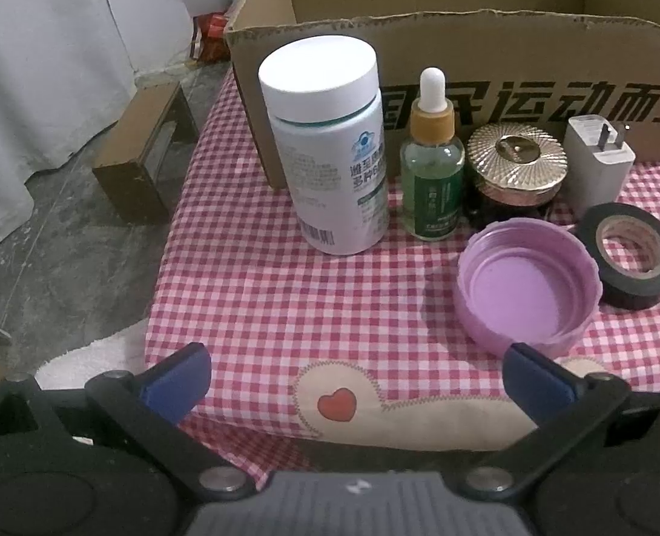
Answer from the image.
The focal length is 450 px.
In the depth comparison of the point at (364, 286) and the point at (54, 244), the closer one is the point at (364, 286).
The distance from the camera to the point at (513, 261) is 21.0 centimetres.
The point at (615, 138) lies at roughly 19.7 centimetres from the camera.
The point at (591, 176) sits 20.4 centimetres from the camera.
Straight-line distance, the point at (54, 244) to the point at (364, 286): 97.1 centimetres.
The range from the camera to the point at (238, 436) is 20.8 centimetres.
